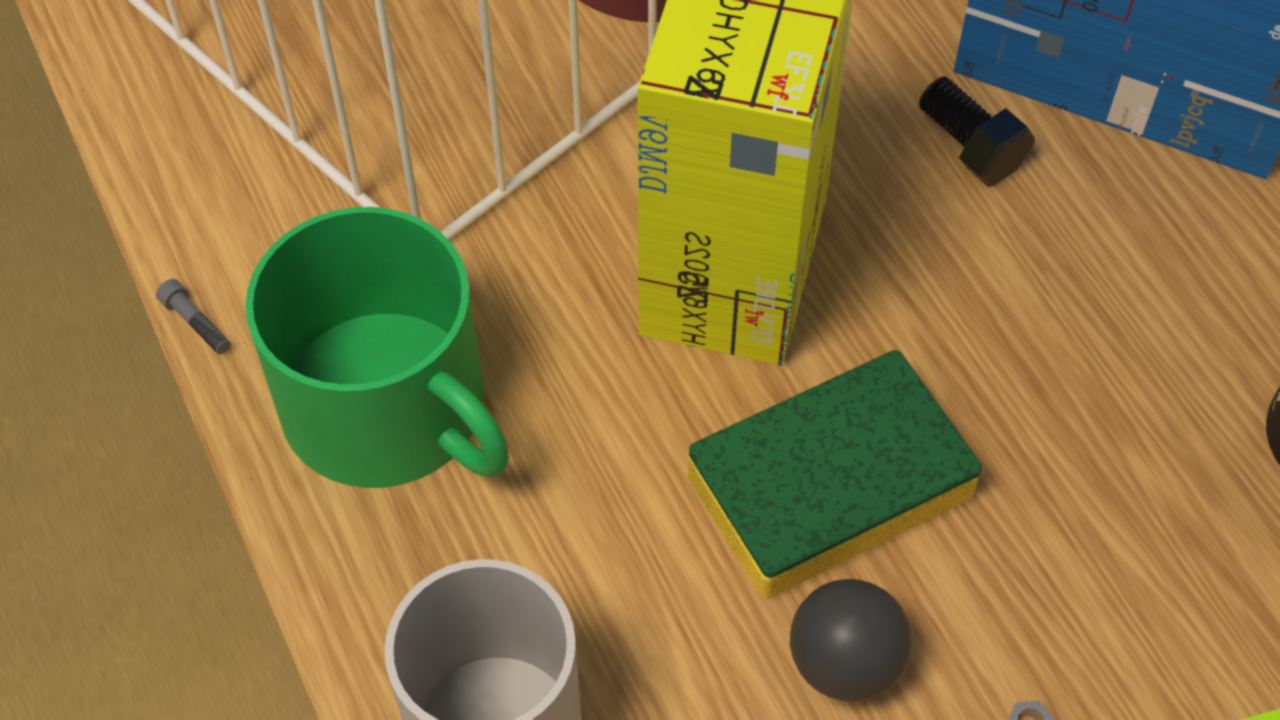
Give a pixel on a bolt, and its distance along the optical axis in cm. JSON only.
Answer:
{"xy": [191, 314], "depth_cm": 81.1}

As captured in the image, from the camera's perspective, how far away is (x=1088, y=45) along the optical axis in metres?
0.84

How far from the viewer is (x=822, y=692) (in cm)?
70.6

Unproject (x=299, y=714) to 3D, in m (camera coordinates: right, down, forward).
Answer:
(-0.276, 0.287, 1.491)

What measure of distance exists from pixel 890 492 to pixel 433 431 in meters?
0.19

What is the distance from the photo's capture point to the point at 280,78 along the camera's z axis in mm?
829

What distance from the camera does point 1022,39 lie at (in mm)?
859

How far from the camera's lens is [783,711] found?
2.369 ft

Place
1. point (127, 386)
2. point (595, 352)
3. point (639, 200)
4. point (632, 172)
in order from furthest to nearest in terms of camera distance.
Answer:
point (127, 386) → point (632, 172) → point (595, 352) → point (639, 200)

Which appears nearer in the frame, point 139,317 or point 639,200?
point 639,200

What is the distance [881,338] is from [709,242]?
113 mm

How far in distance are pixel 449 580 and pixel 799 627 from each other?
138mm

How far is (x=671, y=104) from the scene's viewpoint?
26.70 inches

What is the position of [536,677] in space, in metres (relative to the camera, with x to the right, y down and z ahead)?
(-0.041, 0.125, 0.726)

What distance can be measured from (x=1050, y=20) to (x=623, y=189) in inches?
8.29

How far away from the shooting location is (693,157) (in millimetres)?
701

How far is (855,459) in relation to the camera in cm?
75.3

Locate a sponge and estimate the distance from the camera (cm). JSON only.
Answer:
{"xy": [832, 472], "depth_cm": 74.9}

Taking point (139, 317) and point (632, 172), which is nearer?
point (632, 172)
